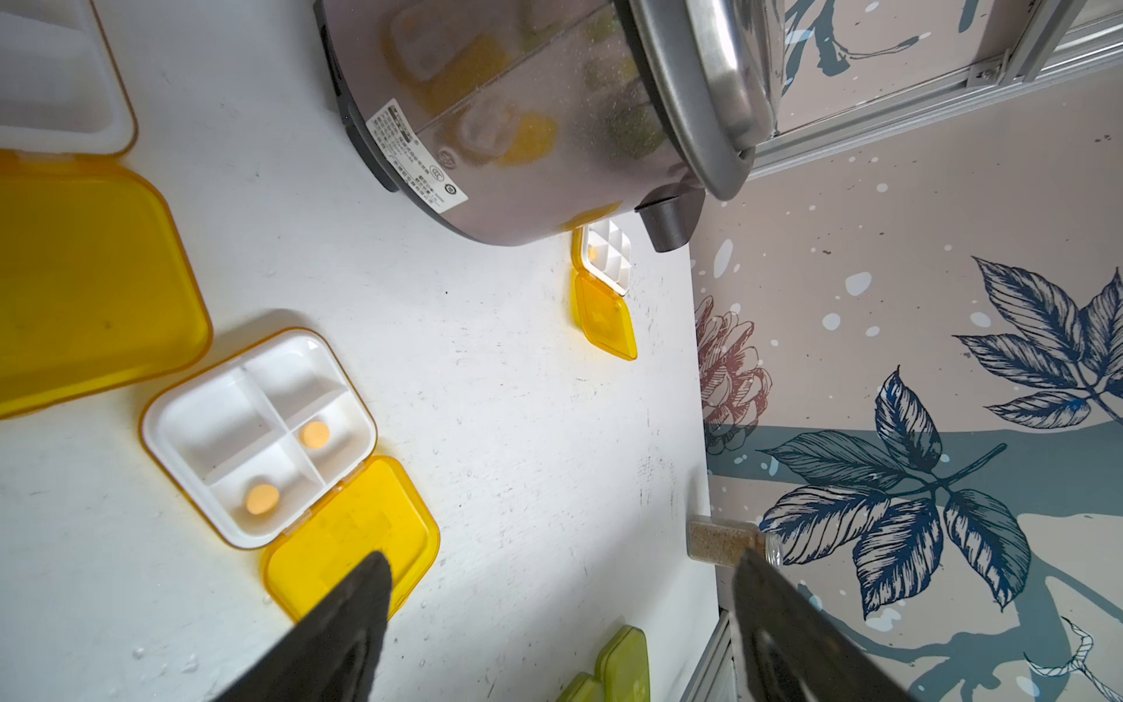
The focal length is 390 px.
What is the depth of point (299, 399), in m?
0.17
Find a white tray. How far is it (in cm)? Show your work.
Location: (220, 427)
Edges: (213, 368), (321, 495)
Size in the image = sqrt((321 - 213)**2 + (495 - 368)**2) = 167 px
Physical size ~ 6.5 cm
Depth = focal length * physical size / size in the image = 390 * 6.5 / 167 = 15.2 cm
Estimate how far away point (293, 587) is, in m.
0.17
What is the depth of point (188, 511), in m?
0.15
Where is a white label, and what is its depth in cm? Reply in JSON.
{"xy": [407, 154], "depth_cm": 18.5}
